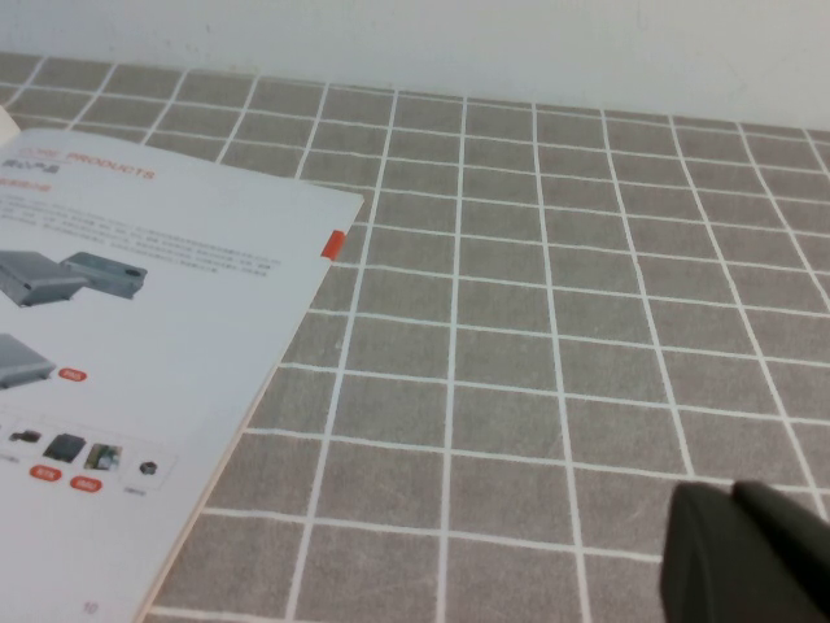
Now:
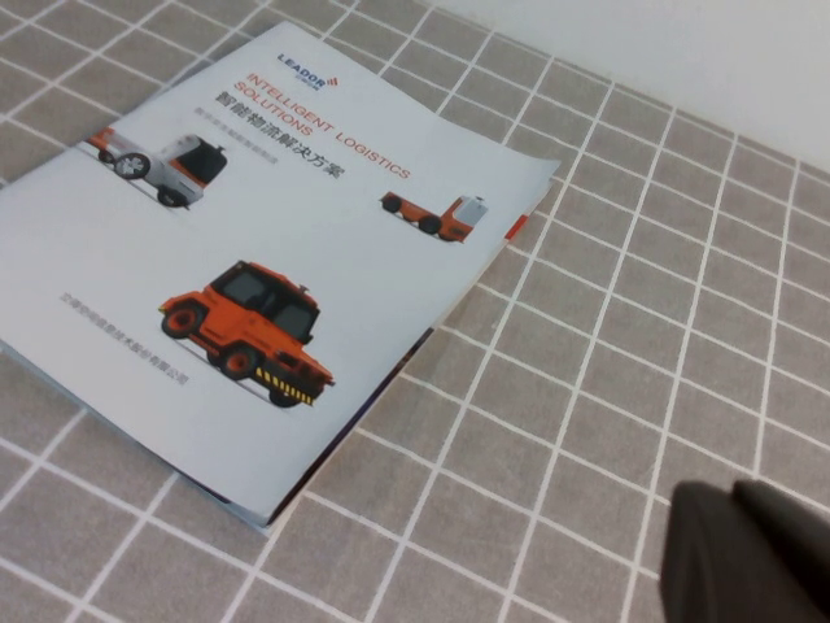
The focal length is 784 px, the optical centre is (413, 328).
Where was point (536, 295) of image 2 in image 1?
[376, 301]
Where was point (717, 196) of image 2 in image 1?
[535, 162]
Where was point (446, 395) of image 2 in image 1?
[301, 434]
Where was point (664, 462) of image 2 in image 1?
[571, 425]
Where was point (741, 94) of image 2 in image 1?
[522, 63]
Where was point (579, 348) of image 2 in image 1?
[440, 340]
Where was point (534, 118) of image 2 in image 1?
[326, 141]
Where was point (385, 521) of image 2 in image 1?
[258, 606]
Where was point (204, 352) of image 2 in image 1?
out of view
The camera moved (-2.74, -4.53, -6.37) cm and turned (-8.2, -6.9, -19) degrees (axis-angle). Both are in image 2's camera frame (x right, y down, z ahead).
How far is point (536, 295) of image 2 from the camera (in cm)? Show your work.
In image 1: (376, 301)
Lens distortion: small
With the camera's turn undone = (376, 301) rotated by (8.2, 6.9, 19) degrees = (499, 194)
Disparity in y = 194 - 295 = -101 px
Pixels from centre = 194 - 328 = -134 px
Depth = (focal length * move down - pixels from centre * move ahead) / disparity = (784 * (-4.53) - (-134) * (-6.37)) / (-101) = (-3551.52 - 853.58) / (-101) = -4405.1 / (-101) = 43.6 cm
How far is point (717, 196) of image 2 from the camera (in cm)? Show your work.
In image 1: (535, 162)
Lens distortion: small
With the camera's turn undone = (535, 162) rotated by (8.2, 6.9, 19) degrees = (710, 104)
Disparity in y = 104 - 196 = -92 px
Pixels from centre = 104 - 328 = -224 px
Depth = (focal length * move down - pixels from centre * move ahead) / disparity = (784 * (-4.53) - (-224) * (-6.37)) / (-92) = (-3551.52 - 1426.88) / (-92) = -4978.4 / (-92) = 54.1 cm
